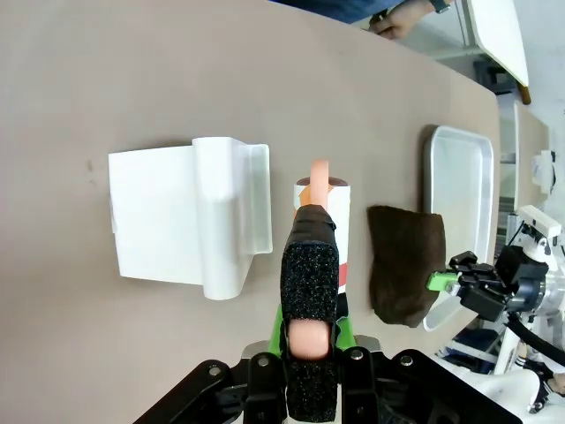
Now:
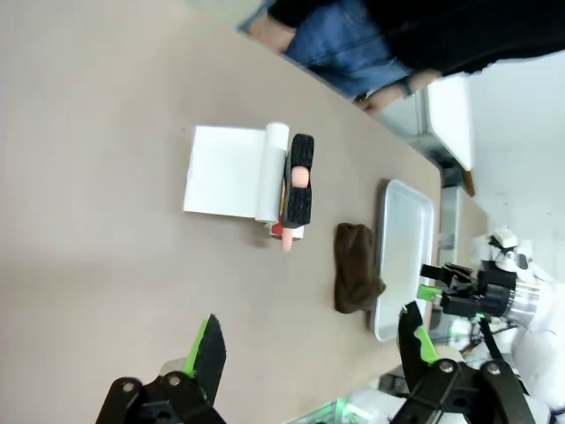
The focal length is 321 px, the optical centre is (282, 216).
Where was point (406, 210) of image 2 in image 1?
[459, 158]
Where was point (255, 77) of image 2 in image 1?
[194, 39]
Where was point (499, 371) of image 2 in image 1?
on the gripper
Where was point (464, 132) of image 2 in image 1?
[516, 40]
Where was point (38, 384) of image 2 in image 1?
out of view
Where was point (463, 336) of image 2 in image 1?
hidden
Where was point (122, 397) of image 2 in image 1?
on the gripper
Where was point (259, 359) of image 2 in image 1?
hidden
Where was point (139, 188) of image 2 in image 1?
[58, 266]
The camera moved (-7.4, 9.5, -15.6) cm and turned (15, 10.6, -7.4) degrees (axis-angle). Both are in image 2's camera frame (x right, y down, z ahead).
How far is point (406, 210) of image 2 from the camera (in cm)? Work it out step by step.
Same point in image 1: (459, 158)
Lens distortion: too large to triangulate
Depth ≈ 77.6 cm
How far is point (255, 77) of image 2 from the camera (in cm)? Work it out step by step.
Same point in image 1: (194, 39)
Lens distortion: too large to triangulate
Depth ≈ 42.9 cm
